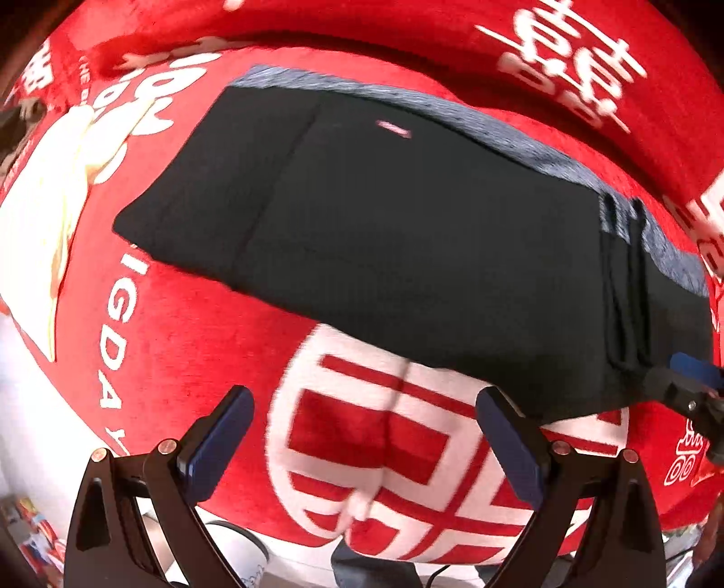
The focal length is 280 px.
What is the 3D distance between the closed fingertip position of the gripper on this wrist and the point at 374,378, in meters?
0.038

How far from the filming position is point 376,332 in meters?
0.152

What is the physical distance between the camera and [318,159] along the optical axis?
0.516ft

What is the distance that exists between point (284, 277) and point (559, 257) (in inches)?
7.41

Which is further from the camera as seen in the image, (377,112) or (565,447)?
(377,112)

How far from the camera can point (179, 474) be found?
0.055 m

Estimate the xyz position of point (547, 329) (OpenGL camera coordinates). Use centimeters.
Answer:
(12.3, -1.4, -15.8)

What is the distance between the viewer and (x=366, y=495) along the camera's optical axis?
0.163 m

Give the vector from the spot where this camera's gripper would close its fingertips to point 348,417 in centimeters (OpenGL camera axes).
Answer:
(-1.0, -3.1, -3.0)

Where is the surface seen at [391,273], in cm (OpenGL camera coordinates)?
(1.5, 1.9, -15.7)

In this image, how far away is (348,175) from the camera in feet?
0.526

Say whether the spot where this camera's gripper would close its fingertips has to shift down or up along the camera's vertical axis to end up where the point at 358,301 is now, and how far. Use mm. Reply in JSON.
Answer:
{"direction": "up", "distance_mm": 38}

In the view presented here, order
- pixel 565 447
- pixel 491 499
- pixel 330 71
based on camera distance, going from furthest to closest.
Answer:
pixel 330 71, pixel 491 499, pixel 565 447

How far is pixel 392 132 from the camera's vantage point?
162 mm

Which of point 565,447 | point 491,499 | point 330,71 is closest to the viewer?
point 565,447

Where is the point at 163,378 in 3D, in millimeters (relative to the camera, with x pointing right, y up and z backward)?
(-135, -47, -148)

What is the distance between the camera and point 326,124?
15.8 cm

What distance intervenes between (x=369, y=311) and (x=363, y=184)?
0.079 metres

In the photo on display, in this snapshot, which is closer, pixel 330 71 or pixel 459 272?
pixel 459 272

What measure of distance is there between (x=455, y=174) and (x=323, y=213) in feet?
0.322

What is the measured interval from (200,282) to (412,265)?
0.132 m

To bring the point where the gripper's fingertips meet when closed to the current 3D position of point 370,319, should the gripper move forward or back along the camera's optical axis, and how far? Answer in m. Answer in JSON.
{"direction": "forward", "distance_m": 0.022}

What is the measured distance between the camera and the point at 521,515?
5.68 inches

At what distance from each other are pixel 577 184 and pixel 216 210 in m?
0.272

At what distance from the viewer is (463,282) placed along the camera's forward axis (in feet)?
0.530

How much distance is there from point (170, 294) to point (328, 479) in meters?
0.159

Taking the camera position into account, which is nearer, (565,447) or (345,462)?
(565,447)
